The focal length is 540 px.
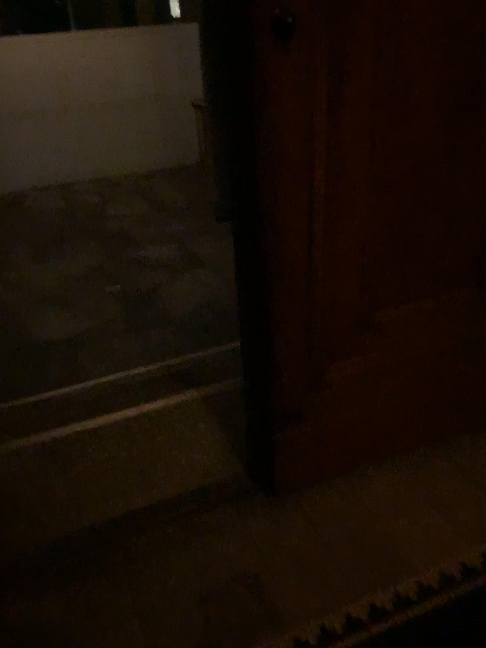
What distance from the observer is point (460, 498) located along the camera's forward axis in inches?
70.6

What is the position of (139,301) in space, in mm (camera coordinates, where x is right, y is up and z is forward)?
(-924, 142, 4816)

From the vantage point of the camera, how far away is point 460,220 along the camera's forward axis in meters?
1.70

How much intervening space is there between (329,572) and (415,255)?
100 centimetres

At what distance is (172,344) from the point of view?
4.09m

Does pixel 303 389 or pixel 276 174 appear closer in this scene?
pixel 276 174

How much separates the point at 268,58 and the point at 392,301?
87 cm

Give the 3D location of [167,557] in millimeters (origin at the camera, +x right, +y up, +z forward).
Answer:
(-233, -746, 1664)

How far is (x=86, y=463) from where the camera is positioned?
2.01m

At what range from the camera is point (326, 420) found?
185cm

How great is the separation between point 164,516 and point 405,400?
0.94 m

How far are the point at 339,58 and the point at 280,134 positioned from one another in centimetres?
22

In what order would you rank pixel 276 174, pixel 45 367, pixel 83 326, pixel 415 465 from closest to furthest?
pixel 276 174 → pixel 415 465 → pixel 45 367 → pixel 83 326

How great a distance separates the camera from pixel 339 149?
4.60 feet

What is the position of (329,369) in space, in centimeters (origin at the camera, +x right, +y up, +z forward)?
(28, -17, 175)

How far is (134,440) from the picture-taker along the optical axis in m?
2.10

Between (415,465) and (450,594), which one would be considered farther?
(415,465)

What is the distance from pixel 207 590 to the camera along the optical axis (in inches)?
61.5

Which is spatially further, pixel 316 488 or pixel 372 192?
pixel 316 488

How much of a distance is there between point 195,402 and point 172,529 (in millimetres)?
627

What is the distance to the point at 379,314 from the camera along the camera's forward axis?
174 cm

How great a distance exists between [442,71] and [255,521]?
146 cm

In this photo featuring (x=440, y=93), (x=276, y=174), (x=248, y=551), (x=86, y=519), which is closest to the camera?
(x=276, y=174)
